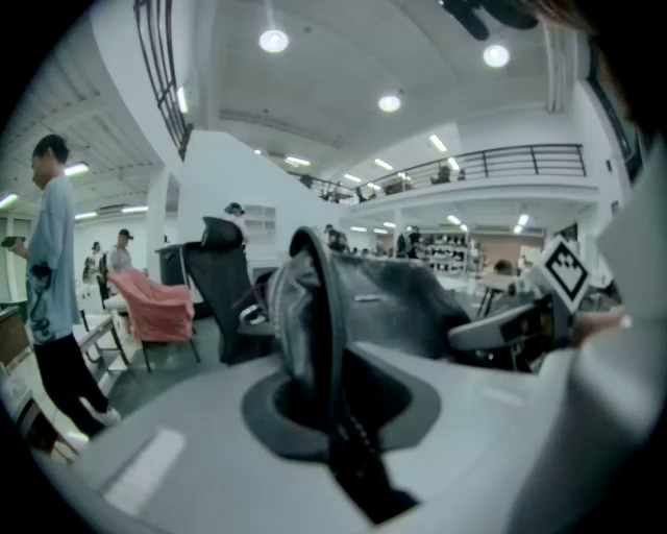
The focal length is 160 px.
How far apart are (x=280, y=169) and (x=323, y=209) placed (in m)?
1.541

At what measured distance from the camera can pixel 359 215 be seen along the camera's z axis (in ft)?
20.825

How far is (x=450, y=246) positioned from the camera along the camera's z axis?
12.913ft

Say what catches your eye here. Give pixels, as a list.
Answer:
- bag (396, 297)
- black strap (343, 420)

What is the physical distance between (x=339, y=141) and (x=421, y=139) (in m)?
3.586

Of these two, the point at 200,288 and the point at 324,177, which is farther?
the point at 324,177

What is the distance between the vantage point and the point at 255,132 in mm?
5163

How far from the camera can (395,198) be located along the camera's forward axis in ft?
15.794

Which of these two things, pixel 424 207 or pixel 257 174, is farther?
pixel 424 207

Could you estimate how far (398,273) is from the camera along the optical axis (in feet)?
0.517

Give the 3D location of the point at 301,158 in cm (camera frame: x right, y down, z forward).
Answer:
(-175.6, -591.1, 747.1)

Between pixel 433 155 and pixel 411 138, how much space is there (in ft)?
5.801

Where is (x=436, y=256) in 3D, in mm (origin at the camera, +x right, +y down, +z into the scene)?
(3110, -319, 4296)

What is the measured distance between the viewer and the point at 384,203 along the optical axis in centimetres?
527.5

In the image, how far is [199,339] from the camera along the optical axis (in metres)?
1.389

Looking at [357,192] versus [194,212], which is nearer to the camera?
[194,212]

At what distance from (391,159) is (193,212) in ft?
26.752

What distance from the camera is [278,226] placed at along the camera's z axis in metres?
3.451
